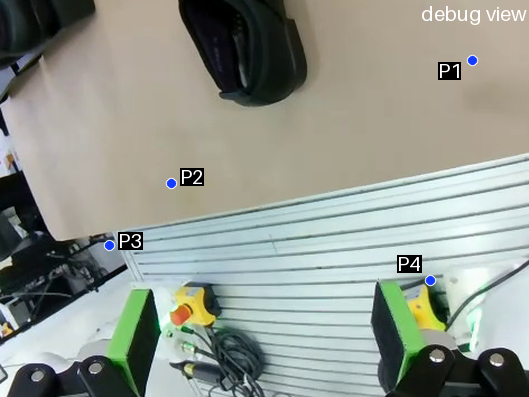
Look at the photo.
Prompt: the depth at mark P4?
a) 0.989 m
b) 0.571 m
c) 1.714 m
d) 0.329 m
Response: b

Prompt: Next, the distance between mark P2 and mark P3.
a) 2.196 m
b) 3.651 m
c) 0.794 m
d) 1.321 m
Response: a

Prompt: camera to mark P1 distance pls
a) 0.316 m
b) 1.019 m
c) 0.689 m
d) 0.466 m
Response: a

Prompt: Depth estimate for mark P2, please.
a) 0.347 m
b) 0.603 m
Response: b

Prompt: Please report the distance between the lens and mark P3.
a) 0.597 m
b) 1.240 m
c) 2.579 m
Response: c

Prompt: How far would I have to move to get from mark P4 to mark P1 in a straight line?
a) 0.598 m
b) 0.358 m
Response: b

